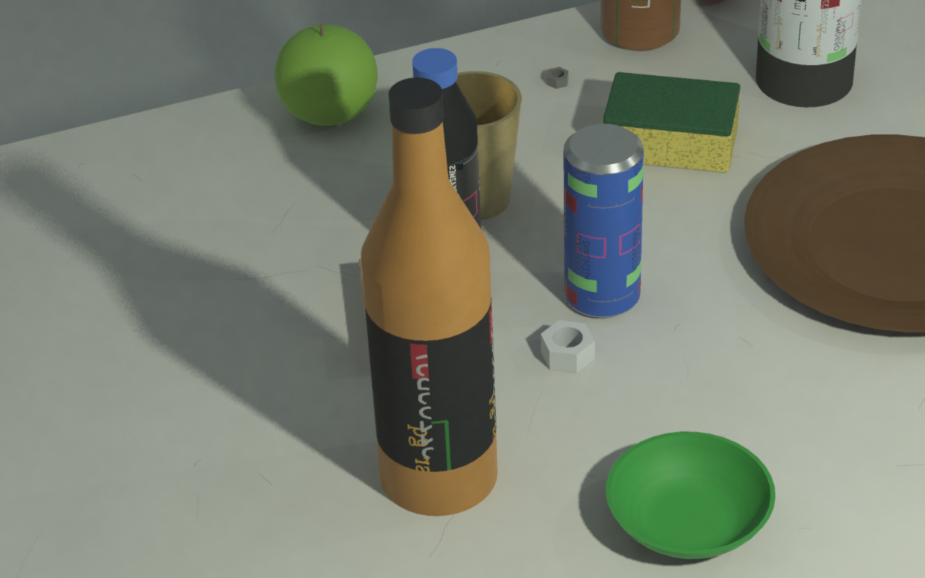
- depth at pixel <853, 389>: 1.5m
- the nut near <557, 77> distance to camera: 1.7m
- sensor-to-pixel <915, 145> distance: 1.6m
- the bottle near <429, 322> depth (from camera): 1.3m
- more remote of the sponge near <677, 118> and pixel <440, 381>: the sponge near <677, 118>
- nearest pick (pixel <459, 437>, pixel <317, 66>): pixel <459, 437>
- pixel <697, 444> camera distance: 1.4m
